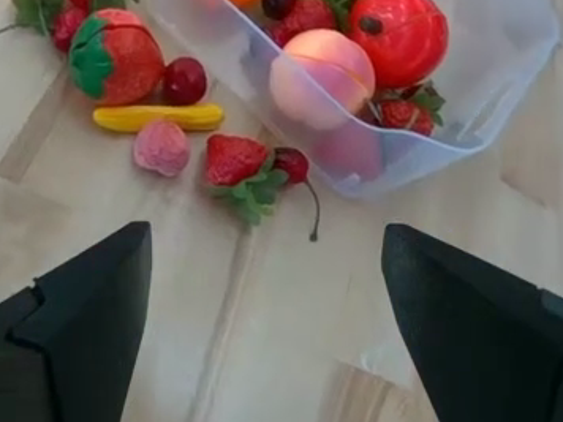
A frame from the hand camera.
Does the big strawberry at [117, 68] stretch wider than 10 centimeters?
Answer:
No.
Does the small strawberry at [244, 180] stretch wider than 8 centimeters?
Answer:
No.
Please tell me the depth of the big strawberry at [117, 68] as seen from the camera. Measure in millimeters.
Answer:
About 233 millimeters.
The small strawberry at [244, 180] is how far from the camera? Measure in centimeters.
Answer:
About 23.9 centimeters.
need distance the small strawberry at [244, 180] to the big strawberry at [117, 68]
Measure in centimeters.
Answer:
About 7.7 centimeters.
